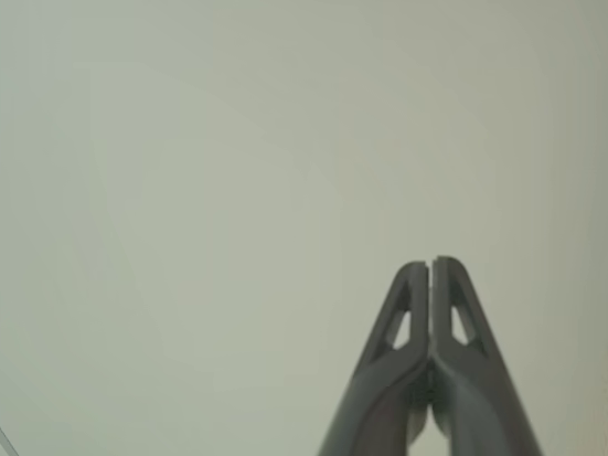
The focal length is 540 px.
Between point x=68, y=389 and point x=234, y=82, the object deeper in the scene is point x=68, y=389.
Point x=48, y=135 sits seven hundred thirty-four millimetres from the camera.
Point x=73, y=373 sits nine hundred seventy-one millimetres from the camera.
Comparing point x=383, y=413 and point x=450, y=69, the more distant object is point x=450, y=69.
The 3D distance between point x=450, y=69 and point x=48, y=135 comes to four hundred ninety-one millimetres.
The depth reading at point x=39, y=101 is seven hundred eight millimetres.
